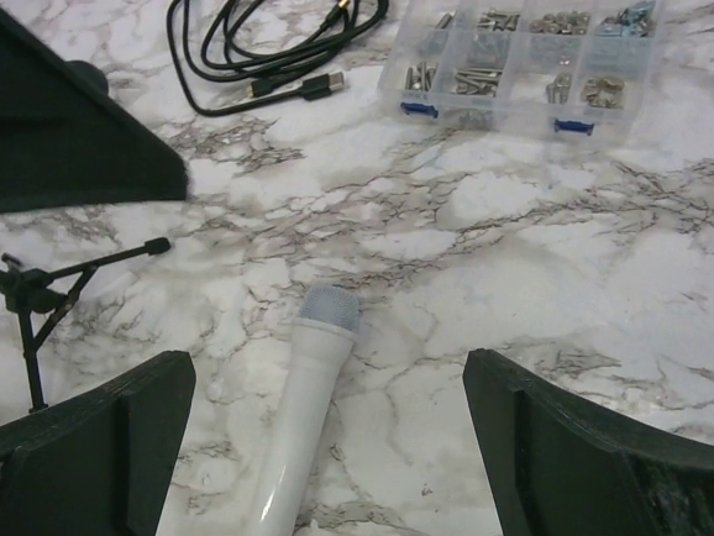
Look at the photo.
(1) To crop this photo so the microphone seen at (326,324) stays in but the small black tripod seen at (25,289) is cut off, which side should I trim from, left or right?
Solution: left
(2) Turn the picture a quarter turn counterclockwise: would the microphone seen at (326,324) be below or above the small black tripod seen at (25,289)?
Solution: above
